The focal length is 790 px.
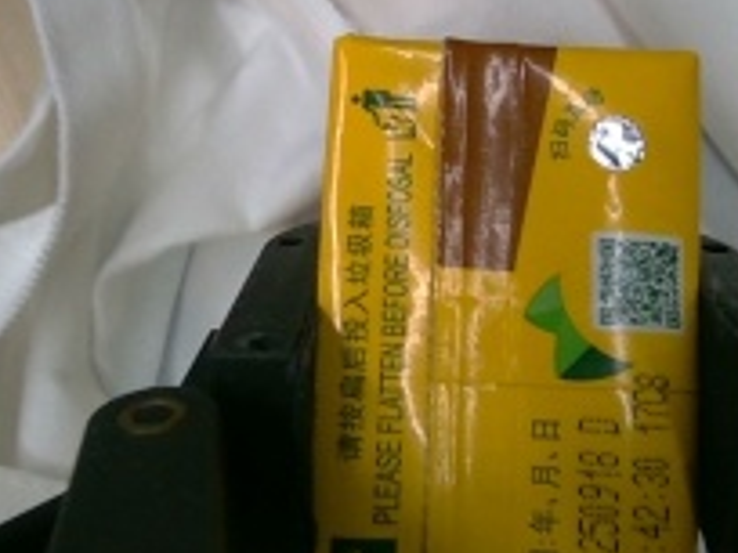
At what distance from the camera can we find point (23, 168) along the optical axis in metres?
0.160

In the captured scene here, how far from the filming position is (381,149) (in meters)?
0.078

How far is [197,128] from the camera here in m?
0.179

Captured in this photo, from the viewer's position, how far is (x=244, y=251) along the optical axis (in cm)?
19.3

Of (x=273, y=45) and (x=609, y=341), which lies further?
(x=273, y=45)

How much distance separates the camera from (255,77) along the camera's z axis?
186 millimetres

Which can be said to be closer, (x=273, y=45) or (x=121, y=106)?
(x=121, y=106)

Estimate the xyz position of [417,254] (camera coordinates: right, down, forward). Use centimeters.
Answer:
(0.5, -0.2, 7.7)

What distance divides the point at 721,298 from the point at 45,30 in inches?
4.71

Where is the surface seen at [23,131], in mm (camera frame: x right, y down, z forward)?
(-69, -29, 159)

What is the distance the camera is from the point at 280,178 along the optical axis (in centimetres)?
17.4

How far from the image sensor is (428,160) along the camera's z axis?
0.255 ft

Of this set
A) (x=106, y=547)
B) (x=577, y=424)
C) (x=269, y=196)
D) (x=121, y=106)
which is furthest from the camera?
(x=269, y=196)

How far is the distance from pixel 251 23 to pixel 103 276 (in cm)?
7.1

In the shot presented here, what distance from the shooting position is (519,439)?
7.3 centimetres

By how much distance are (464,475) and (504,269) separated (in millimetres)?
20

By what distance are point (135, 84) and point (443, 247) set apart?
0.331ft

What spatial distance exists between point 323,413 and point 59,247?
97mm

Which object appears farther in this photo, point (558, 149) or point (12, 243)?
point (12, 243)

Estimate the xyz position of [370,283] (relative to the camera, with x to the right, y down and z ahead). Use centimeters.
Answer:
(0.0, 0.1, 7.7)

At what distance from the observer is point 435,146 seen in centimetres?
7.8

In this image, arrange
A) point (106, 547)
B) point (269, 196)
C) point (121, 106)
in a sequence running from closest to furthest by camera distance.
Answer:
point (106, 547), point (121, 106), point (269, 196)

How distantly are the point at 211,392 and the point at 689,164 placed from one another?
0.165 ft
